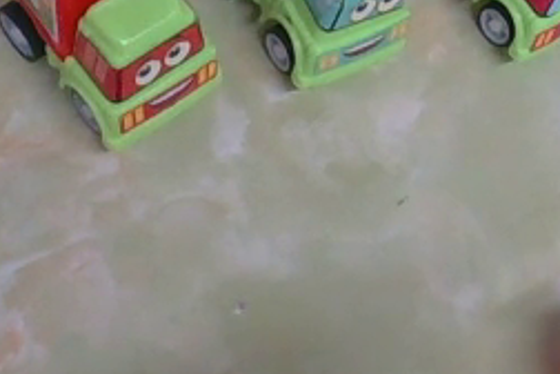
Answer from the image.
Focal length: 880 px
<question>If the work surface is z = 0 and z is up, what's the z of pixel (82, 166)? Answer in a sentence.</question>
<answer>Its height is 0 mm.</answer>
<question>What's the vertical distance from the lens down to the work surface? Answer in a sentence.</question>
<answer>It's 171 mm up.</answer>
